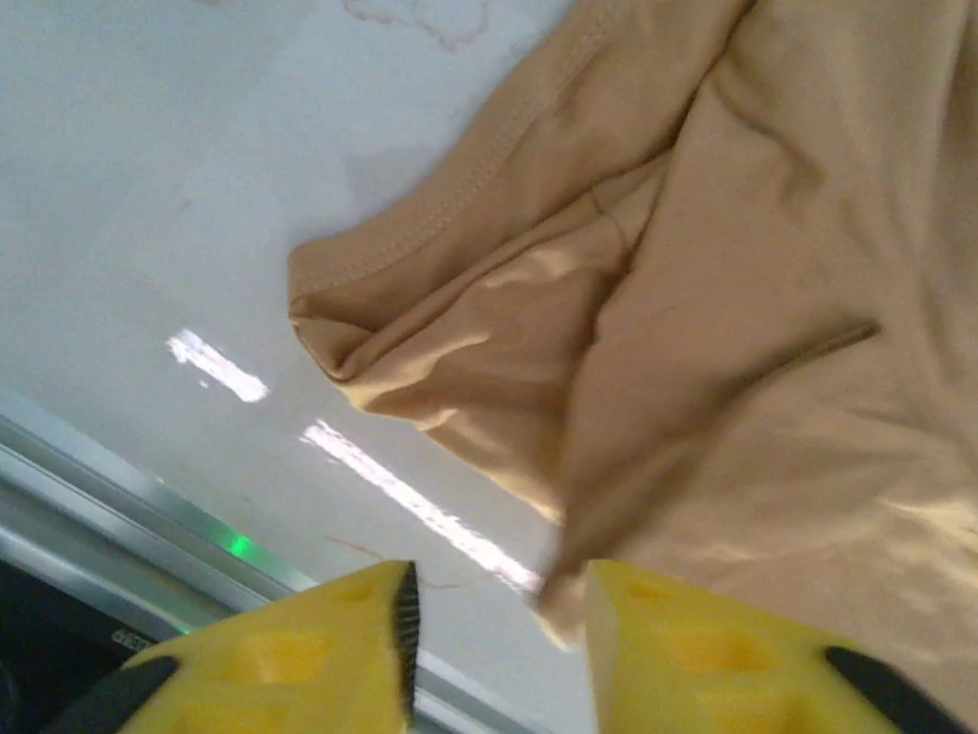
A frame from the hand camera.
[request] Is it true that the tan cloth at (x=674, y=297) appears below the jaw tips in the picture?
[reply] no
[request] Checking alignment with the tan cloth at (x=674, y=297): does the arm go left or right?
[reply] right
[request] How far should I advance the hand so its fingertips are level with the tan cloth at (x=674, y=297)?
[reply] about 10.2 centimeters
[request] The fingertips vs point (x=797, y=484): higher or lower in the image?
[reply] lower
